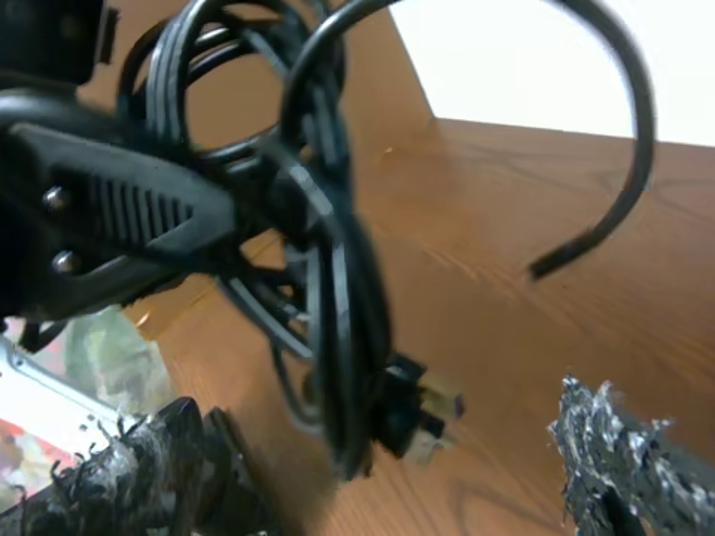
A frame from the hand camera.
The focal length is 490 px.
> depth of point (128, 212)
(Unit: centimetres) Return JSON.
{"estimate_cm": 15.4}
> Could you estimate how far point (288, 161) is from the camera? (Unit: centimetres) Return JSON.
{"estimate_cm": 14.0}
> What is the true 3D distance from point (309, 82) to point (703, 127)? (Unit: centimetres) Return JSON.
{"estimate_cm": 71.7}
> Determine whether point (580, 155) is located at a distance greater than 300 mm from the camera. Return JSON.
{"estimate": true}
